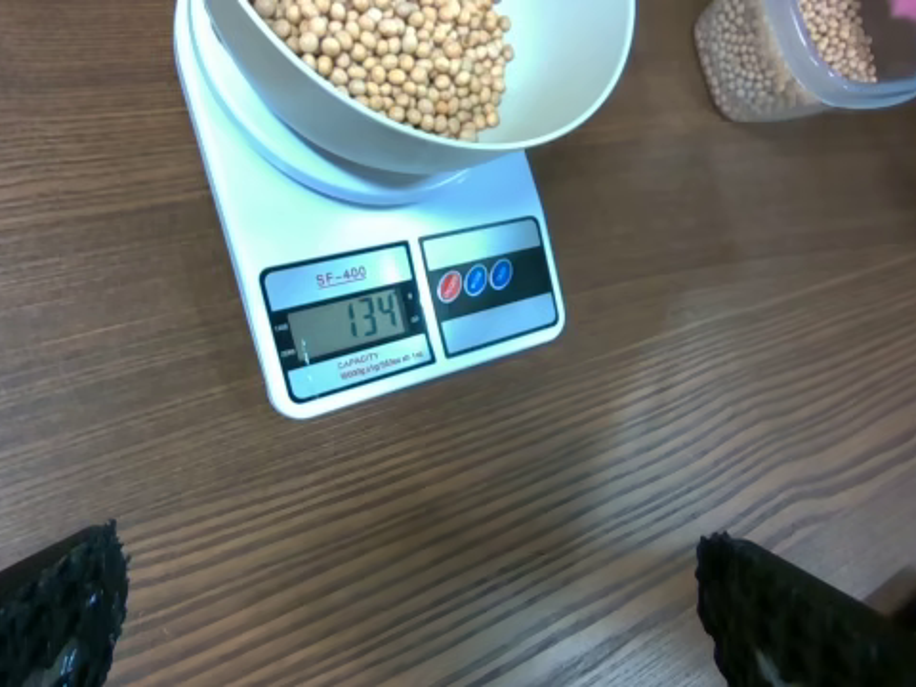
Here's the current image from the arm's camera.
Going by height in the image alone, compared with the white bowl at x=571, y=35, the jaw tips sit lower.
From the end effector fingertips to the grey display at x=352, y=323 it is 6.8 inches.
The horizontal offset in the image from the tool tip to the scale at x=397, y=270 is 0.5 inches left.
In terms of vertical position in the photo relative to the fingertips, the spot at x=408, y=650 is further down.
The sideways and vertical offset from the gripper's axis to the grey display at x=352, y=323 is 1.2 inches left and 1.3 inches down.
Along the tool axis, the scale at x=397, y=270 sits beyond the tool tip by 7.3 inches.
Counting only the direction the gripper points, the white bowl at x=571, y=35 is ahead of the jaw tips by 8.6 inches.
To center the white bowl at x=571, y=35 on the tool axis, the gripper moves 2.4 inches right and 2.9 inches up.
